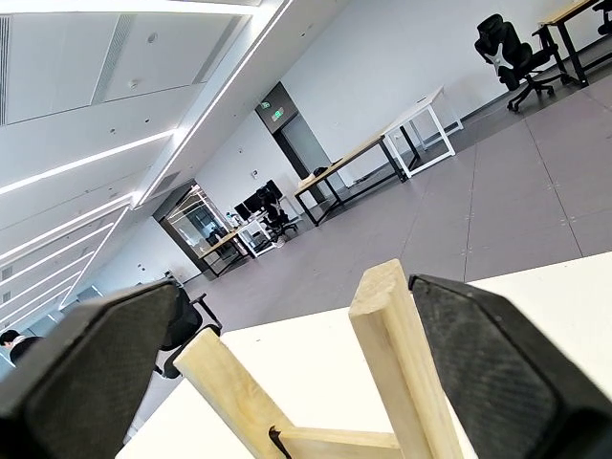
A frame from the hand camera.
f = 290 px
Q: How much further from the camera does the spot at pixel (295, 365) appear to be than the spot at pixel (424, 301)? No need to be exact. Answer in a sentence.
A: Along the optical axis, the spot at pixel (295, 365) is offset behind the spot at pixel (424, 301) by 18 in.
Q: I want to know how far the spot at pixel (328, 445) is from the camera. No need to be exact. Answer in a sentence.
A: The distance between the lens and the spot at pixel (328, 445) is 8 in.
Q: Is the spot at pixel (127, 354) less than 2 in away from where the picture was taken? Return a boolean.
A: false
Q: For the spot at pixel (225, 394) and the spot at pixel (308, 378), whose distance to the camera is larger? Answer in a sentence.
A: Between the spot at pixel (225, 394) and the spot at pixel (308, 378), the more distant from the lens is the spot at pixel (308, 378).
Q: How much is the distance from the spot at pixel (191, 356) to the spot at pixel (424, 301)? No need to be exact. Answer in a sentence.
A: Measured in 3D, the distance from the spot at pixel (191, 356) to the spot at pixel (424, 301) is 8 in.
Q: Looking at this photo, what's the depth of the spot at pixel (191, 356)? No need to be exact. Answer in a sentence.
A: The camera is separated from the spot at pixel (191, 356) by 9 in.
